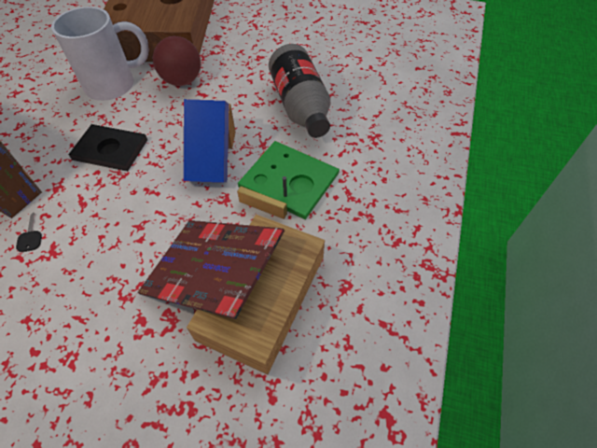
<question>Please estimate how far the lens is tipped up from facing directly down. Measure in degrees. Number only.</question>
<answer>34</answer>
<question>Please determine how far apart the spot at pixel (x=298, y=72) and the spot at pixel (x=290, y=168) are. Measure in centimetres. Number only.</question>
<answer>13.0</answer>
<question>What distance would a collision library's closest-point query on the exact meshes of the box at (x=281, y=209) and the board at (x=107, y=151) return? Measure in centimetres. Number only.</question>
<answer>15.3</answer>
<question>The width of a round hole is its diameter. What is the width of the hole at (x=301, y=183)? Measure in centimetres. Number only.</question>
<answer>3.0</answer>
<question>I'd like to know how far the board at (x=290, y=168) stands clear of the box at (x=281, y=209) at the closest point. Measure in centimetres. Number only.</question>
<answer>0.4</answer>
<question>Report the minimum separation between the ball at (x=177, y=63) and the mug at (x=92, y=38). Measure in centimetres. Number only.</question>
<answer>1.3</answer>
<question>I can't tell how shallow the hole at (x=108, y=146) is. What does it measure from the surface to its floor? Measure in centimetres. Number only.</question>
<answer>1.0</answer>
